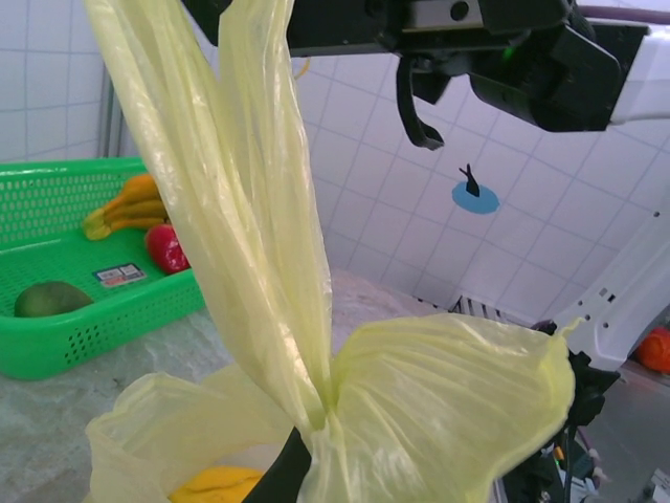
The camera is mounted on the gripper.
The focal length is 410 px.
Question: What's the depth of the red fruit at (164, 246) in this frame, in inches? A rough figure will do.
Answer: 21 in

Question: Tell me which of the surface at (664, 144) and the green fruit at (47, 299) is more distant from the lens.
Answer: the surface at (664, 144)

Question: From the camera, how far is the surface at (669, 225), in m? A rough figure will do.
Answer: 0.37 m

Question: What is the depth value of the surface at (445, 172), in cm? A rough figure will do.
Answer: 70 cm

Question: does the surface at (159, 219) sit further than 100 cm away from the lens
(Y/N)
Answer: N

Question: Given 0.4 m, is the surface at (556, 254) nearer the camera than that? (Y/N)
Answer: N

